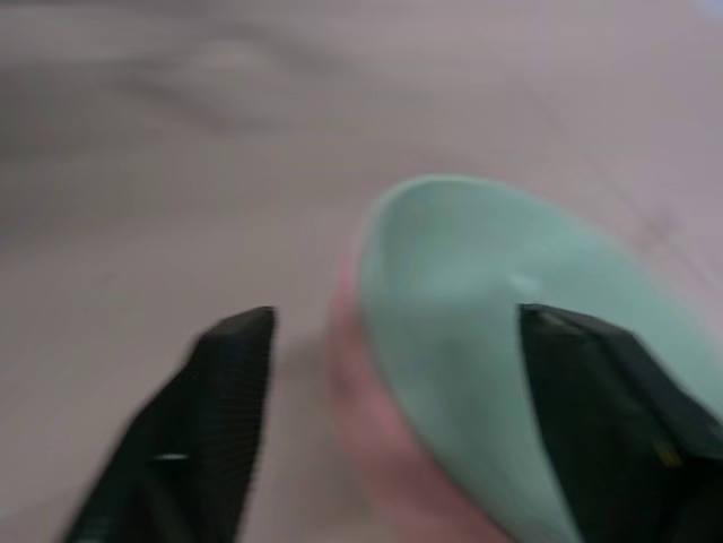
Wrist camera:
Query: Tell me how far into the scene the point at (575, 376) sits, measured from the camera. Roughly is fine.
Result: The camera is separated from the point at (575, 376) by 76 mm.
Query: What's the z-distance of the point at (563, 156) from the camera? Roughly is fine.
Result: The camera is separated from the point at (563, 156) by 321 mm.
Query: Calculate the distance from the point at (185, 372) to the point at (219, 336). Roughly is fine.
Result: In the real scene, the point at (185, 372) and the point at (219, 336) are separated by 10 mm, point to point.
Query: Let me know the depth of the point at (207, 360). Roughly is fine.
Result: In camera coordinates, the point at (207, 360) has a depth of 72 mm.
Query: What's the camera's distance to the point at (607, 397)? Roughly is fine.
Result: Measured from the camera, the point at (607, 397) is 67 mm away.
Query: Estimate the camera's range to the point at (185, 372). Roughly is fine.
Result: The picture puts the point at (185, 372) at a depth of 69 mm.
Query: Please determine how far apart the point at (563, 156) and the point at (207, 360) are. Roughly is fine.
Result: Straight-line distance, the point at (563, 156) to the point at (207, 360): 319 mm.
